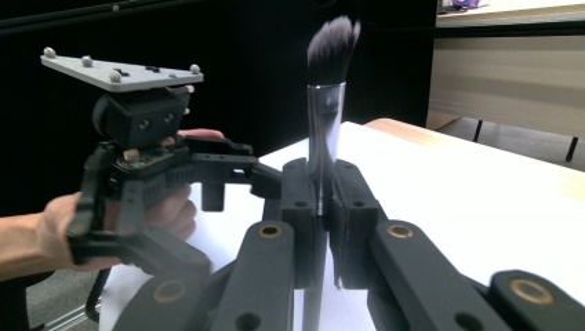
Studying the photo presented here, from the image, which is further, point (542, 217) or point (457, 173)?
point (457, 173)

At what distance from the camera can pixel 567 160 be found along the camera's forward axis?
145.3 cm

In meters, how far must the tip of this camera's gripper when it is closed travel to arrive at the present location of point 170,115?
0.140

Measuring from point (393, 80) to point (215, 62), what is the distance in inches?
30.54

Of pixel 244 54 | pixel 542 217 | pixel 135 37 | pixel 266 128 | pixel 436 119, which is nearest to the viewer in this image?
pixel 542 217

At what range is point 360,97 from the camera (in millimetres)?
1499

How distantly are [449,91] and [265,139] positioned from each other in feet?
3.309

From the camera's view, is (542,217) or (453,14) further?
(453,14)

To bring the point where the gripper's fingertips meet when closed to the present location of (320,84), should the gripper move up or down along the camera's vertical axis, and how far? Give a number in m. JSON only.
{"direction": "up", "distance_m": 0.027}

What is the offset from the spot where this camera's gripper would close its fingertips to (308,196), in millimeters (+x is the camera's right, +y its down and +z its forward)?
(-5, 2, -33)

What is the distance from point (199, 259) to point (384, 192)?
0.323 metres

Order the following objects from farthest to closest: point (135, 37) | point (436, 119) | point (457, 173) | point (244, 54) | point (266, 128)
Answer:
point (436, 119) → point (266, 128) → point (244, 54) → point (135, 37) → point (457, 173)

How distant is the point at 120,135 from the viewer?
0.618 ft

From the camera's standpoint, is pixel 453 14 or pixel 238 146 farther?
pixel 453 14

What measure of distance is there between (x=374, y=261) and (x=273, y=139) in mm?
1315

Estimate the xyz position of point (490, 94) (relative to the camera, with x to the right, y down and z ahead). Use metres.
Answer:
(0.933, -0.330, 1.399)

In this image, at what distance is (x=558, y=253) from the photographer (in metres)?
0.277

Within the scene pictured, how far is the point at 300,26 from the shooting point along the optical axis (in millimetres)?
1318

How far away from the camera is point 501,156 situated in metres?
0.470

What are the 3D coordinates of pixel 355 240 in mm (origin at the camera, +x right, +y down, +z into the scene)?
(16, 19, 76)

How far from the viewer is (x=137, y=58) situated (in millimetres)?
1043

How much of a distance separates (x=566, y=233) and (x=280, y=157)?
0.405 meters

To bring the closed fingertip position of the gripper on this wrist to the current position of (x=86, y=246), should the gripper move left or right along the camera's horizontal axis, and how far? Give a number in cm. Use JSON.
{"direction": "left", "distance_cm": 10.5}

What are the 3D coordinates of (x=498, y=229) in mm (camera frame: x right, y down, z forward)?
(219, 69, 315)

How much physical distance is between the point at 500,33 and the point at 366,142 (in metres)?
0.775

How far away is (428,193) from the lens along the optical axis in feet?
1.271

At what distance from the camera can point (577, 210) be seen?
1.041 feet
